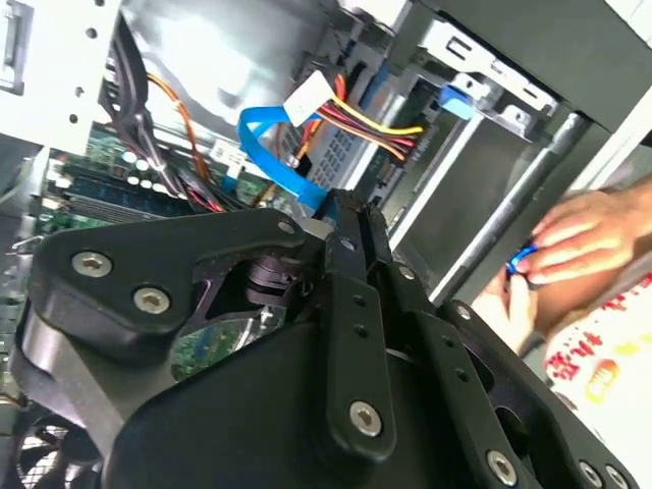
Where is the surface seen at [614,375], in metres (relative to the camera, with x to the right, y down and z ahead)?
(0.446, 0.204, 0.611)

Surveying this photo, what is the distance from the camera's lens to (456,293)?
23.9 cm

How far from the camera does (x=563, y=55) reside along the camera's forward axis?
16.9 centimetres

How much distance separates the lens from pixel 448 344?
92 mm

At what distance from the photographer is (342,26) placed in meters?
0.265

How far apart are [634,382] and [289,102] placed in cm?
67.6

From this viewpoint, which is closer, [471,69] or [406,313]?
[406,313]

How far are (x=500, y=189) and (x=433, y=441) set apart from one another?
0.186 metres

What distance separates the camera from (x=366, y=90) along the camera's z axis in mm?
221

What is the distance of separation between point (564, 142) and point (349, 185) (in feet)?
0.360

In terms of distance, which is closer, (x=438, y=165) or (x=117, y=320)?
(x=117, y=320)

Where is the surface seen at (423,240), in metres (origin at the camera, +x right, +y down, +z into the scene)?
(0.071, -0.001, 0.288)

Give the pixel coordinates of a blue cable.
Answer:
(266, 163)

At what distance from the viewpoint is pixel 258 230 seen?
0.341 feet

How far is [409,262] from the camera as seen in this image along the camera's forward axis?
11.57 inches

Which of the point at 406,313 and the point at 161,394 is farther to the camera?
the point at 406,313

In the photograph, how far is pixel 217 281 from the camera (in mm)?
98
